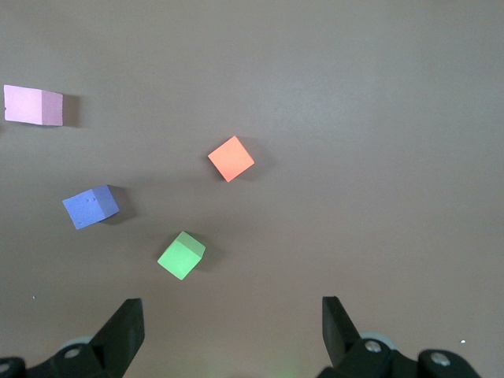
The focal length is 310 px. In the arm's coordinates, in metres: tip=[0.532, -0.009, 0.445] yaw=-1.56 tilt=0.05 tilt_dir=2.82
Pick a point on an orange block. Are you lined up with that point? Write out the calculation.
Orange block: pixel (231, 159)
Where the gripper would land: (250, 182)
Offset right in the picture ≈ -0.030 m
Offset up in the picture ≈ 0.051 m
Picture right, in the arm's axes = (cos(yaw), sin(yaw)) = (cos(-1.56), sin(-1.56)) = (0.011, -1.000)
Picture up, in the arm's axes = (-sin(yaw), cos(yaw)) = (1.000, 0.011)
Move = offset right × picture right + offset up × picture up = -0.030 × (0.011, -1.000) + 0.051 × (1.000, 0.011) = (0.051, 0.031) m
Target = tip + move = (0.532, -0.009) + (0.051, 0.031) = (0.583, 0.022) m
Distance to move = √(0.051² + 0.031²) = 0.060 m
Lined up (within 0.02 m)? 0.060 ≥ 0.02, so no
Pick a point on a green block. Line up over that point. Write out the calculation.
Green block: pixel (183, 255)
Where the gripper would land: (250, 182)
Offset right in the picture ≈ -0.126 m
Offset up in the picture ≈ -0.127 m
Picture right, in the arm's axes = (cos(yaw), sin(yaw)) = (cos(-1.56), sin(-1.56)) = (0.011, -1.000)
Picture up, in the arm's axes = (-sin(yaw), cos(yaw)) = (1.000, 0.011)
Move = offset right × picture right + offset up × picture up = -0.126 × (0.011, -1.000) + (-0.127) × (1.000, 0.011) = (-0.128, 0.125) m
Target = tip + move = (0.532, -0.009) + (-0.128, 0.125) = (0.404, 0.116) m
Distance to move = √((-0.128)² + 0.125²) = 0.179 m
Lined up to begin with (within 0.02 m)? 0.179 ≥ 0.02, so no
